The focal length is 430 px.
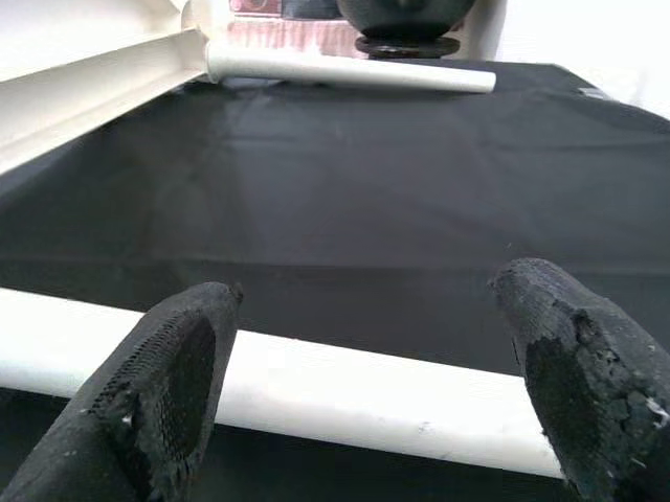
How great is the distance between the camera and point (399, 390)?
0.458 feet

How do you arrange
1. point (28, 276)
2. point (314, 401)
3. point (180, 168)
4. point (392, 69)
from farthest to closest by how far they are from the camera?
point (392, 69)
point (180, 168)
point (28, 276)
point (314, 401)

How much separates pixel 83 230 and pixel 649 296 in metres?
0.368

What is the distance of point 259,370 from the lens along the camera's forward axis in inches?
5.57

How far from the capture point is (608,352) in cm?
6.3

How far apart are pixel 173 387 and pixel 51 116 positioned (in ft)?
1.230

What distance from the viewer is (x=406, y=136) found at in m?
0.452

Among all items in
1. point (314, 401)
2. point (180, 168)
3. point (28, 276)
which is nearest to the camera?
point (314, 401)

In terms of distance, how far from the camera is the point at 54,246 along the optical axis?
284 mm

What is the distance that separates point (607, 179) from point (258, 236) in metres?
0.303

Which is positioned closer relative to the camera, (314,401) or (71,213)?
(314,401)

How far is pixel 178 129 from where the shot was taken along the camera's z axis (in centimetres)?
46.2

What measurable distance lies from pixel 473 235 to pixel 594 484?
243mm

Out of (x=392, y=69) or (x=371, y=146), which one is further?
(x=392, y=69)

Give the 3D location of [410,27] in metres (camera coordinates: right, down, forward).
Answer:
(0.190, -0.545, 1.057)

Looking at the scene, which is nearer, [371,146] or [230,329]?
[230,329]

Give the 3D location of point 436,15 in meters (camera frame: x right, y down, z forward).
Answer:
(0.247, -0.564, 1.034)

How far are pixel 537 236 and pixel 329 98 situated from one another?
0.352 metres

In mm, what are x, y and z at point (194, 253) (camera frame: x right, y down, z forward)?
(-92, 5, 278)

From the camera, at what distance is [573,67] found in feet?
2.223

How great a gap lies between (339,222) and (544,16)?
0.746 meters

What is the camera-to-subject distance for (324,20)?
3.968 ft

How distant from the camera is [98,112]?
40.6 cm
